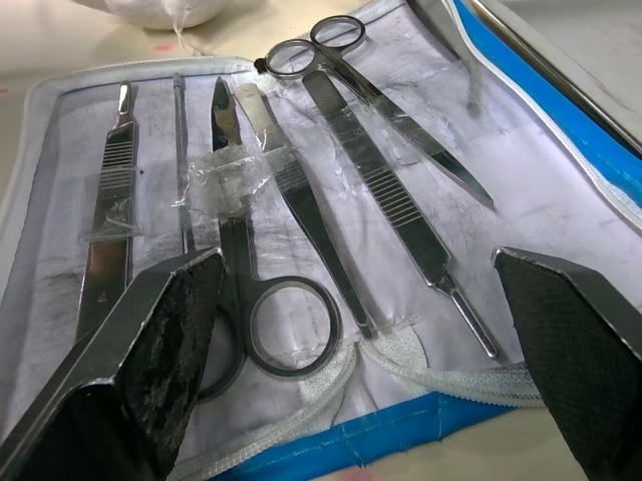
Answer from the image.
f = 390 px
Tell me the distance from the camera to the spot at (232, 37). 185 millimeters
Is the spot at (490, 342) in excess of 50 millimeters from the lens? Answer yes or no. Yes
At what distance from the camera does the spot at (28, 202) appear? 115 millimeters
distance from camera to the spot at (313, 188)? 122 millimeters
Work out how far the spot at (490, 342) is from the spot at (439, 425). 23 millimeters
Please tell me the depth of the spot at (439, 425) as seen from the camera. 84 millimeters
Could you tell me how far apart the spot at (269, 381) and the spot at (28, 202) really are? 89 millimeters
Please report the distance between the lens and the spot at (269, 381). 92 millimeters
